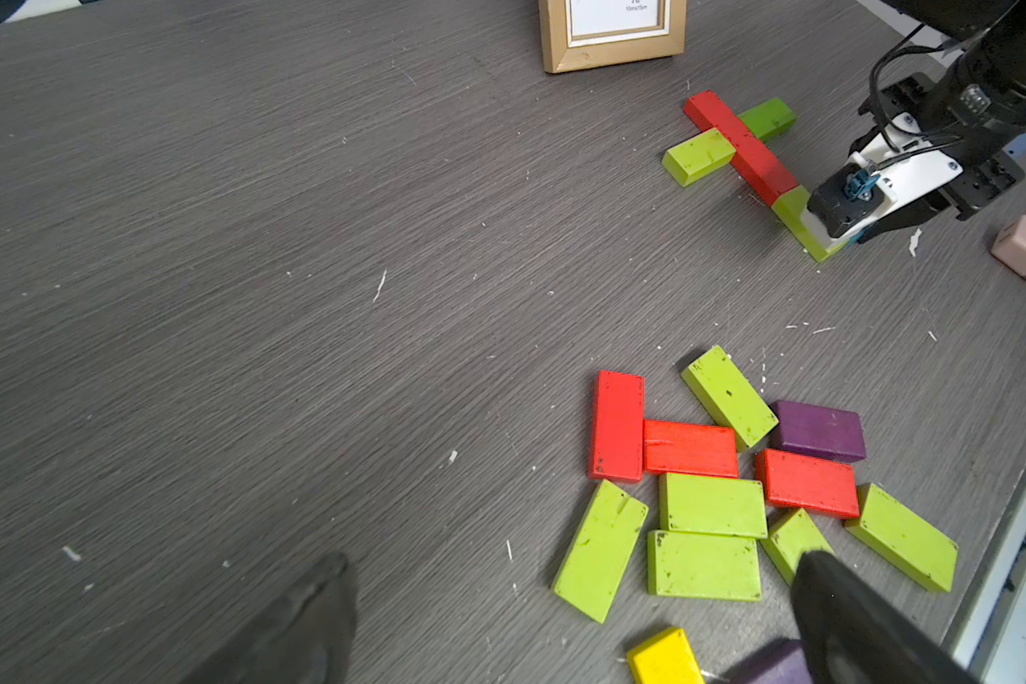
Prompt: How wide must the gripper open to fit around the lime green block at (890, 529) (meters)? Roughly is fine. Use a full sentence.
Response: The lime green block at (890, 529) is roughly 0.03 m across.

